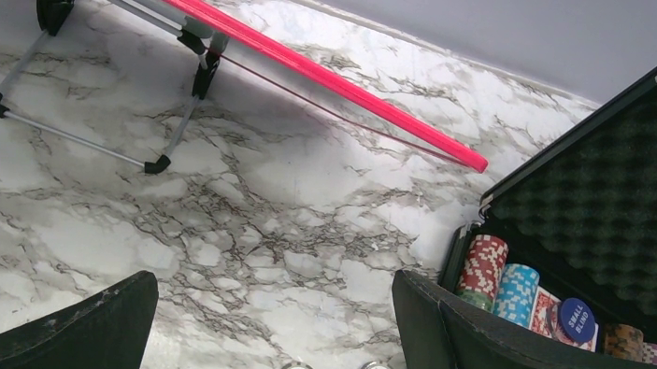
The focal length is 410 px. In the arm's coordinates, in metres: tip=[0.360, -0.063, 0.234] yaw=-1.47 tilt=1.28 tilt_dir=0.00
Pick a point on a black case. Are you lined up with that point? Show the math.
Black case: at (585, 210)
Going straight down, the gripper lands at: (205, 345)
Error right in the image ≈ 0.345 m
Error up in the image ≈ 0.125 m
Image right, in the arm's axes = (cos(yaw), sin(yaw)) = (cos(-1.47), sin(-1.47)) = (0.101, -0.995)
Image up, in the arm's axes = (-sin(yaw), cos(yaw)) = (0.995, 0.101)
Move = error right × image right + error up × image up = 0.345 × (0.101, -0.995) + 0.125 × (0.995, 0.101) = (0.159, -0.331) m
Target = tip + move = (0.360, -0.063) + (0.159, -0.331) = (0.519, -0.394) m
Distance to move = √(0.159² + (-0.331)²) = 0.367 m
Lined up (within 0.02 m)? 0.367 ≥ 0.02, so no
